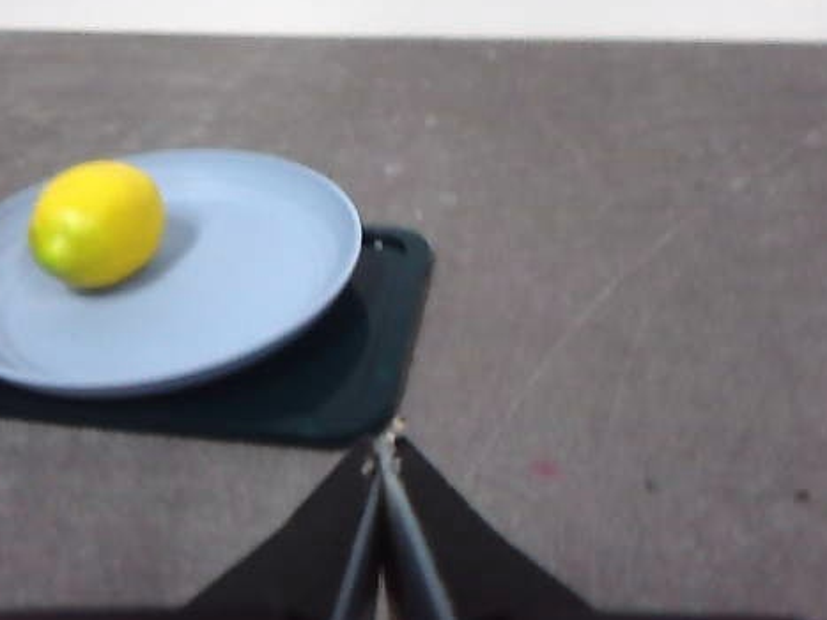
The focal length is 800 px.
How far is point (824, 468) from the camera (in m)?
0.30
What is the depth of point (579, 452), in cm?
31.0
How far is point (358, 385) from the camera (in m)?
0.34
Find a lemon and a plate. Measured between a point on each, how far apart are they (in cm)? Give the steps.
Lemon: at (98, 217), depth ~ 36.8 cm
Plate: at (259, 247), depth ~ 41.9 cm
Difference across the image ~ 6.7 cm
Depth difference = 41.9 - 36.8 = 5.1 cm
Distance = sqrt(difference across the image**2 + depth difference**2) = sqrt(6.7**2 + 5.1**2) = 8.4 cm
